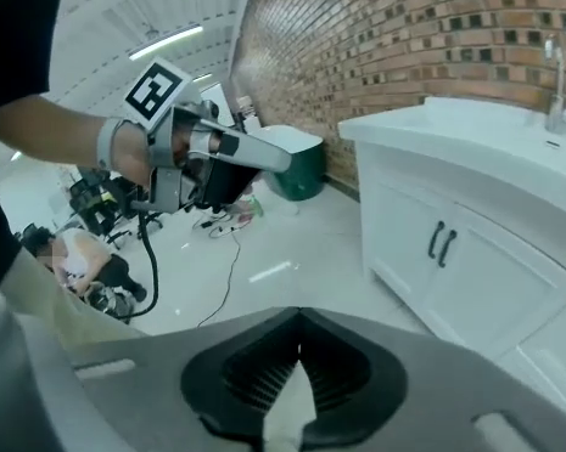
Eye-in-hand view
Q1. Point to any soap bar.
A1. I don't see the soap bar anywhere in the frame.

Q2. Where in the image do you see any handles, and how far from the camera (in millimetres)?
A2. (447, 244), 340 millimetres

